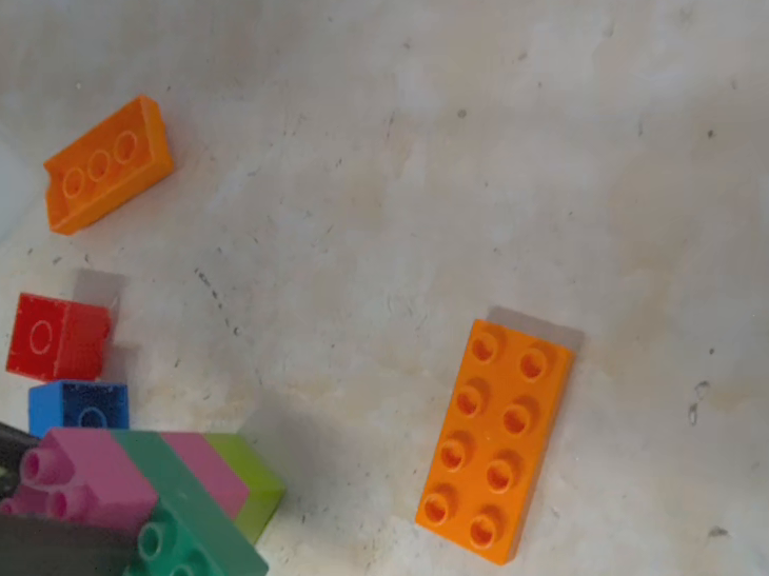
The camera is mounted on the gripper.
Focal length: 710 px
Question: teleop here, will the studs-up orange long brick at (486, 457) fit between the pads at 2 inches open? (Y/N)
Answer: Y

